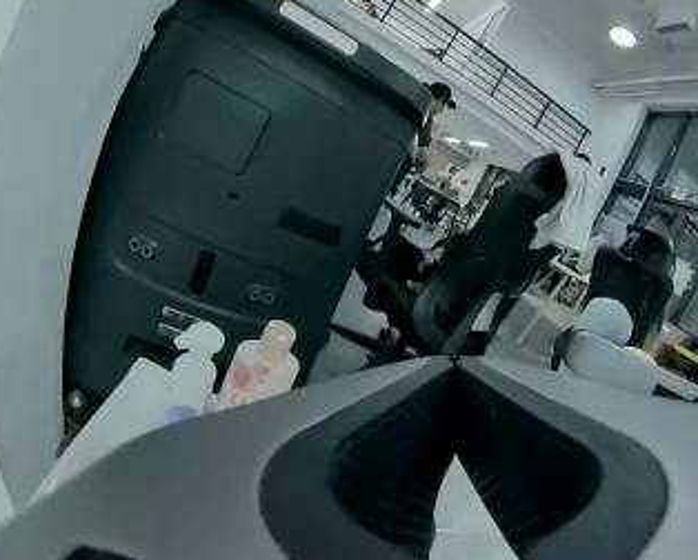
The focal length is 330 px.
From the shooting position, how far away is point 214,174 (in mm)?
550

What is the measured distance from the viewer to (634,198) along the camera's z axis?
4163 mm

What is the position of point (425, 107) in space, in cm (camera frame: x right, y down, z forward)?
(11.9, -29.1, 50.9)

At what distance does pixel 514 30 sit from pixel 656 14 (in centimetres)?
249.0

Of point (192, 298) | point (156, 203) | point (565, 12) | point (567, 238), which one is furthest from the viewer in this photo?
point (565, 12)

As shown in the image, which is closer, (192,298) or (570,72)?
(192,298)

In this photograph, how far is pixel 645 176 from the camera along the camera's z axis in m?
3.979

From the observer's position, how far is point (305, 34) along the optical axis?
0.416m

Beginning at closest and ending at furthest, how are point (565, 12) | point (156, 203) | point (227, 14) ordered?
point (227, 14), point (156, 203), point (565, 12)

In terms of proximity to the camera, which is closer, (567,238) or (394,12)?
(567,238)

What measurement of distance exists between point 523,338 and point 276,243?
8.059 ft

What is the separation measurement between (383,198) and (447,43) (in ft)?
18.109

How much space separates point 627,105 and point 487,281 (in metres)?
6.331

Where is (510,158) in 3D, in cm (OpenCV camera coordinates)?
(285.0, -214.3, 526.6)

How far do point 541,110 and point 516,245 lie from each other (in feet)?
18.667

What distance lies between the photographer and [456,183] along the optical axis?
5.179 metres

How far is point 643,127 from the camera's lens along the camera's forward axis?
4012 mm

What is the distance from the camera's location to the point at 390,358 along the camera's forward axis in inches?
54.82

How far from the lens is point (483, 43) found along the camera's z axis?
14.562 ft

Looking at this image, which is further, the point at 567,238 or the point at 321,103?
the point at 567,238

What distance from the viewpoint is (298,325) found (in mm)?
728

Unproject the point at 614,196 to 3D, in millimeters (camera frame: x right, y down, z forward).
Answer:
(4642, -1293, 4552)

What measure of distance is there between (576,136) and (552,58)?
1655 mm
